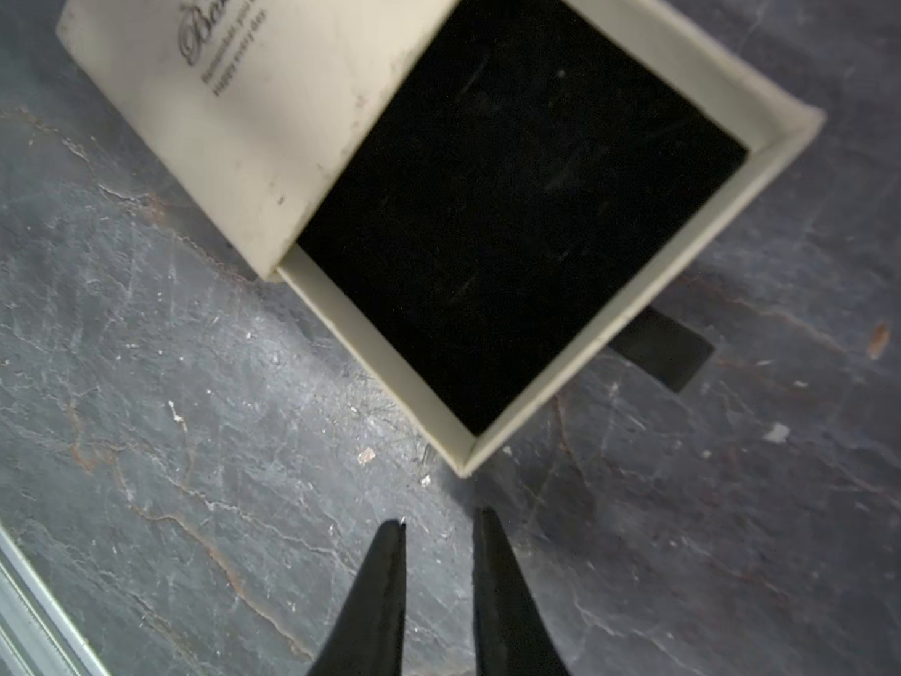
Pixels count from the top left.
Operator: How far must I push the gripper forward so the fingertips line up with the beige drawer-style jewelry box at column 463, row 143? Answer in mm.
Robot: 43
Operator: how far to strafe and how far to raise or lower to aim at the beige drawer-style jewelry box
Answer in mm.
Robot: 7 right, then 78 up
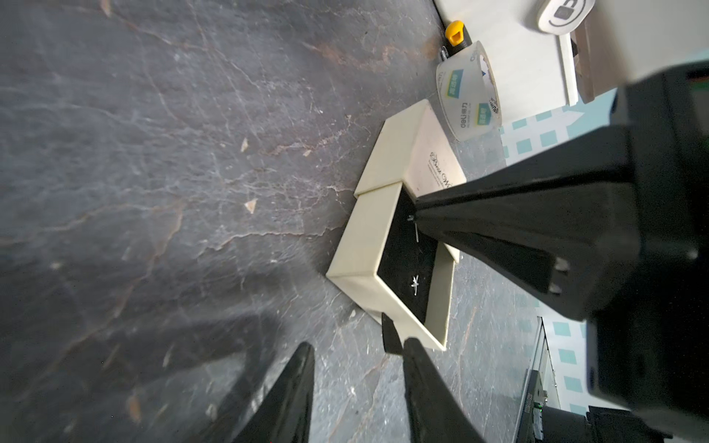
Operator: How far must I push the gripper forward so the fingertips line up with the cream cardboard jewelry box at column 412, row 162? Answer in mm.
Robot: 77
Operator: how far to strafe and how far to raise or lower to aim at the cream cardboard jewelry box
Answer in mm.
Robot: 31 right, then 49 up
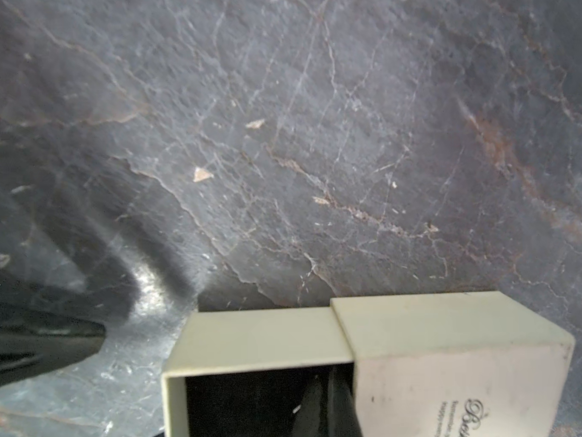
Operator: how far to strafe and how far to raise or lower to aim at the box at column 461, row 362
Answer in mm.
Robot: 43 right, then 15 up
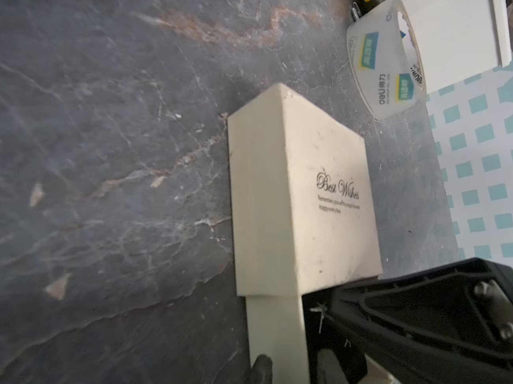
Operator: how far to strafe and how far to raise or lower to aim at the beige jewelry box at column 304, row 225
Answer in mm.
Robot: 4 right, then 38 up
